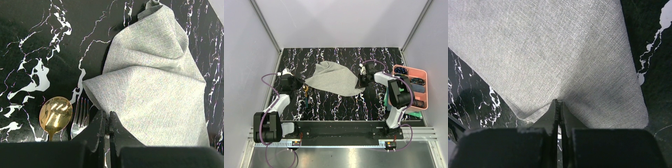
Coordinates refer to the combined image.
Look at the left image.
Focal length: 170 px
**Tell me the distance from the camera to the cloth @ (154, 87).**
31.0cm

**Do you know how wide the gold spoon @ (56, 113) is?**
4.4cm

